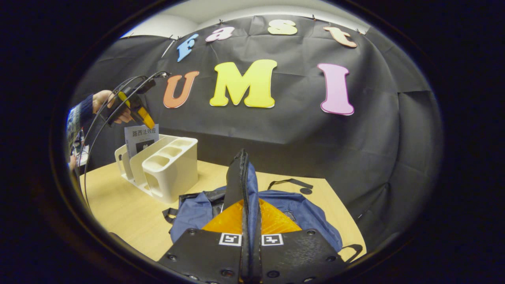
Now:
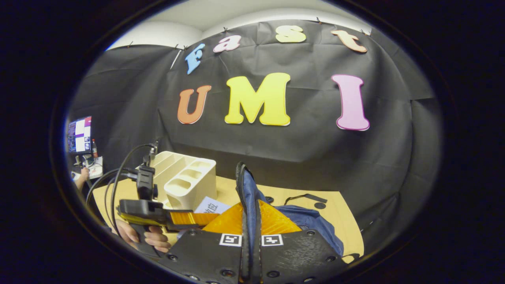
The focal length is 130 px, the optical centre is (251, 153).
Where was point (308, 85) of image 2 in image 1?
[294, 71]
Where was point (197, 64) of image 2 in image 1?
[188, 52]
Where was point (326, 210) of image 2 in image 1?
[313, 196]
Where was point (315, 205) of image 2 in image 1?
[301, 190]
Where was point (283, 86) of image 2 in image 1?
[269, 71]
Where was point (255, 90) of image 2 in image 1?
[242, 74]
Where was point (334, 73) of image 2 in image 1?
[321, 62]
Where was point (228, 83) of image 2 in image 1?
[216, 68]
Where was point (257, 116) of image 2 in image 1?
[242, 99]
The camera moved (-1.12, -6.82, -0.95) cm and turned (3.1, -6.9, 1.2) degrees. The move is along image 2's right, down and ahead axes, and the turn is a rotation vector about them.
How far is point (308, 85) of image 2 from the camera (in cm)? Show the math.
Match in image 1: (294, 71)
Lens distortion: too large to triangulate
Estimated depth ~ 50.9 cm
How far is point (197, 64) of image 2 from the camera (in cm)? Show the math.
Match in image 1: (188, 52)
Lens distortion: too large to triangulate
Estimated depth ~ 75.5 cm
